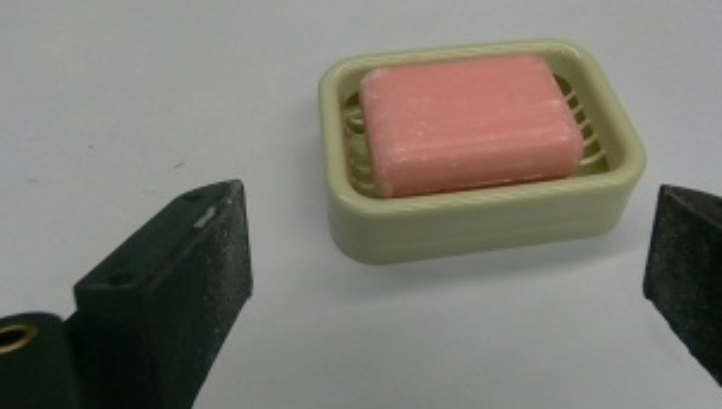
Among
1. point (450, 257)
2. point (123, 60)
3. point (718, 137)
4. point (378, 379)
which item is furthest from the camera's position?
point (123, 60)

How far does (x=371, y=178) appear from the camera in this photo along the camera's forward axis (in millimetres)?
200

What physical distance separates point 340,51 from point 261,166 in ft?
0.273

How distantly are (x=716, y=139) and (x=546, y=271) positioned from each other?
115mm

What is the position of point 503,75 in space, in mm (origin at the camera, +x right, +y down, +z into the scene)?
(55, -50, 194)

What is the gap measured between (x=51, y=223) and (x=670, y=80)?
0.973 ft

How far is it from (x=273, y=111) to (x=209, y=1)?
0.100 m

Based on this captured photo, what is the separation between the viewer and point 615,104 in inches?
7.89

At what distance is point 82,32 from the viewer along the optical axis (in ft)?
0.942

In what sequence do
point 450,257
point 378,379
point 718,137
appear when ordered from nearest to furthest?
point 378,379 < point 450,257 < point 718,137

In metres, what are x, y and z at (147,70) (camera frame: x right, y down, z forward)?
(-0.109, -0.069, 0.269)

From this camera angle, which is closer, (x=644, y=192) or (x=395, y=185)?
(x=395, y=185)

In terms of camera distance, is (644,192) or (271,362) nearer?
(271,362)

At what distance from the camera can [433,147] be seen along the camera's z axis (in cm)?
17.9

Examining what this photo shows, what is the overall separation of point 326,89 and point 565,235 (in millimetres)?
113

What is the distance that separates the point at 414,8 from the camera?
29.2cm

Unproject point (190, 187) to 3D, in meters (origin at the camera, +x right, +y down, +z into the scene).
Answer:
(-0.073, -0.007, 0.226)

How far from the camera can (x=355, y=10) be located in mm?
293

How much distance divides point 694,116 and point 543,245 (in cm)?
11.3

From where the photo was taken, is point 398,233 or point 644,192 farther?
point 644,192

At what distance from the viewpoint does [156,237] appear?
7.8cm

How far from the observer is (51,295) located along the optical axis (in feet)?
0.659

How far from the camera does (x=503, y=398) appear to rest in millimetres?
173
